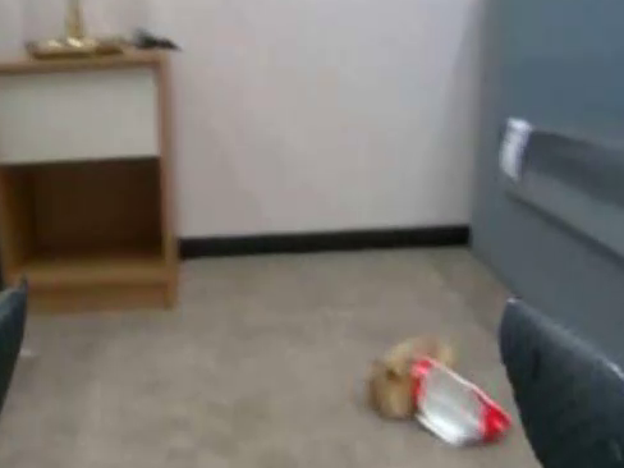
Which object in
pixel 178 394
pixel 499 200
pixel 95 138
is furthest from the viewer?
pixel 499 200

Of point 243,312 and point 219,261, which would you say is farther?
point 219,261

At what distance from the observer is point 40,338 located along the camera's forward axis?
128.8 cm

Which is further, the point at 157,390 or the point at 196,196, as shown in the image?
the point at 196,196

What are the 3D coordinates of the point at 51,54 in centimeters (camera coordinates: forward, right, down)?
(133.0, -57.0, -29.8)

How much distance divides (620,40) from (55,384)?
1.430 metres

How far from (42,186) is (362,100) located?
88.7cm

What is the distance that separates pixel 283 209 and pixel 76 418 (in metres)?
0.881

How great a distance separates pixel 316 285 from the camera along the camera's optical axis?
5.269 feet

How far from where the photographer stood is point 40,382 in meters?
1.121

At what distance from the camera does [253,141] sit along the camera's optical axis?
1746 mm

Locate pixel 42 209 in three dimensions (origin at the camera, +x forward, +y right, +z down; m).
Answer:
(1.635, -0.737, -0.056)

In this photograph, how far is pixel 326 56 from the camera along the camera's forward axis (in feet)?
5.707

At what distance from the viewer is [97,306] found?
1.429 m

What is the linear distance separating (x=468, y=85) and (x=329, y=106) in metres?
0.377

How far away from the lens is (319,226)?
1814 mm

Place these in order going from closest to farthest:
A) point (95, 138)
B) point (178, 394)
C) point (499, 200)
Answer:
point (178, 394), point (95, 138), point (499, 200)

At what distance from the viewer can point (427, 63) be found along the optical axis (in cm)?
178.1

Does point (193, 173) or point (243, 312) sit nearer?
point (243, 312)

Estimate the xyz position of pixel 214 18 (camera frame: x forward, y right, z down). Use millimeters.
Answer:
(1681, -264, -426)

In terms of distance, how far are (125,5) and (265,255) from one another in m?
0.632

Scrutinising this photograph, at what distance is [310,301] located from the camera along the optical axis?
59.88 inches

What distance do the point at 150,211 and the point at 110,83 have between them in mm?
391
